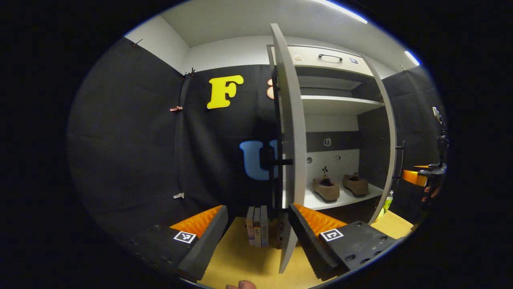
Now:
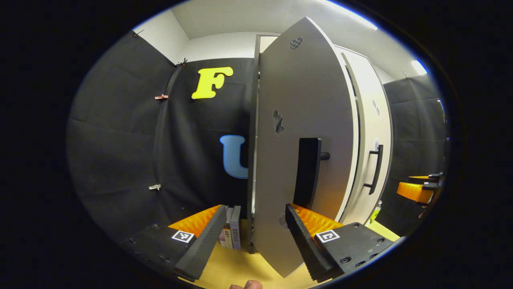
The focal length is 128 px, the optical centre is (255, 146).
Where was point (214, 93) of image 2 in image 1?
[228, 102]
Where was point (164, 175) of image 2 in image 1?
[187, 184]
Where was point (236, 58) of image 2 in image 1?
[243, 65]
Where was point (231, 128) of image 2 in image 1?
[249, 134]
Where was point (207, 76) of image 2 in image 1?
[218, 86]
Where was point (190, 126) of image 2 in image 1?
[209, 135]
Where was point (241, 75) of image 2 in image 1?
[251, 83]
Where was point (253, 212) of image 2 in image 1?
[284, 209]
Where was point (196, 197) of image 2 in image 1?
[218, 202]
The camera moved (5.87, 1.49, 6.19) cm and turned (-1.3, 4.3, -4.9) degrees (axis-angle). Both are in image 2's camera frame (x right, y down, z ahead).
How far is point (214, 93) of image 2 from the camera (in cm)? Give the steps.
In image 1: (228, 102)
Lens distortion: too large to triangulate
Depth by eye ≈ 83.5 cm
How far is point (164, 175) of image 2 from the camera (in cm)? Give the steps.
In image 1: (187, 184)
Lens distortion: too large to triangulate
Depth by eye ≈ 74.9 cm
